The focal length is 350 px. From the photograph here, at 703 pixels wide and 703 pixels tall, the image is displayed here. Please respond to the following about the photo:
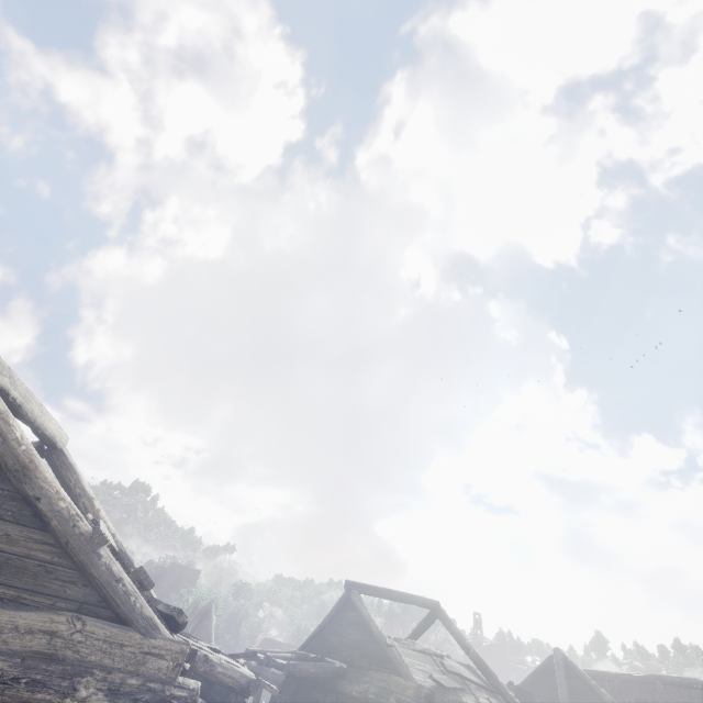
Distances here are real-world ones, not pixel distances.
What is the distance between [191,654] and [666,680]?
91.2 ft

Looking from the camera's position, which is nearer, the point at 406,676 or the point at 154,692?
the point at 154,692

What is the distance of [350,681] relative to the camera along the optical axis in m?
13.2

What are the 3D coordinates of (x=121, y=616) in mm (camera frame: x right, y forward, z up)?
(-2915, 4453, -3361)

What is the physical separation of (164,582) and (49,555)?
51.2 m

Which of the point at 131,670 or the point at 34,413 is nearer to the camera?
the point at 131,670

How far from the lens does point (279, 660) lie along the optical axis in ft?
47.2

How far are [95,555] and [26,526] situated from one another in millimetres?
897

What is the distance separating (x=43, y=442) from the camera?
8141 mm

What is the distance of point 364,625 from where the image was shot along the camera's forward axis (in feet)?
46.1

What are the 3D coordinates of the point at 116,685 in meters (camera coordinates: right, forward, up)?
(-2.70, 4.04, -3.85)

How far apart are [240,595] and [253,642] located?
1316 centimetres

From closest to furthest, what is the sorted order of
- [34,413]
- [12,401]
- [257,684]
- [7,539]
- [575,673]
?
[7,539] < [12,401] < [34,413] < [257,684] < [575,673]

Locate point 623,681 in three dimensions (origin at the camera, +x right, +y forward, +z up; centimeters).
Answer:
(1594, 2061, -1935)

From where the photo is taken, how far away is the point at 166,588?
143 feet

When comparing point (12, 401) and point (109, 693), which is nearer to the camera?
point (109, 693)

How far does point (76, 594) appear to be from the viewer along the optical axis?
4391mm

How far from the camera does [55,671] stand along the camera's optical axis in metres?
3.88

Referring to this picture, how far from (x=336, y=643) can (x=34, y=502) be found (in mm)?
15154

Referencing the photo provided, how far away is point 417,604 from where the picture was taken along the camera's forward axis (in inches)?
651

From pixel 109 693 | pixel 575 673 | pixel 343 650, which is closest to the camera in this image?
pixel 109 693

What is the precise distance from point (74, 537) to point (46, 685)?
145 cm

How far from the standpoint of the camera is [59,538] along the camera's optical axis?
4504 millimetres
